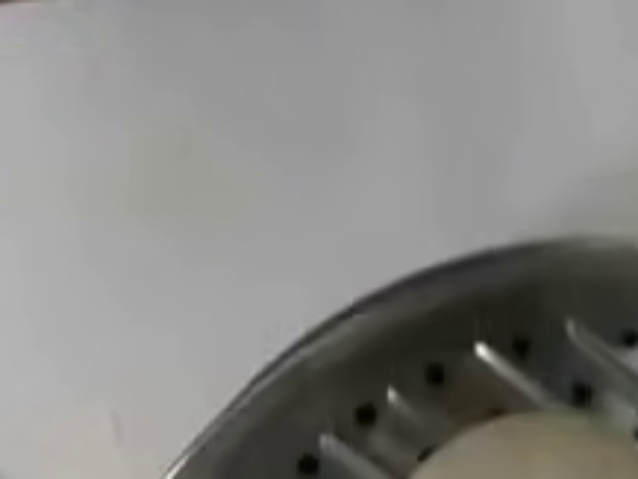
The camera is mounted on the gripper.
**Depth to the perforated tray seen at (583,374), please. I need it in mm.**
294 mm

**In this picture, how far from the camera is the spot at (533,265) in mm?**
229 mm

**distance the spot at (360,395) and the perforated tray seen at (583,374)
I need it in mm.**
71 mm

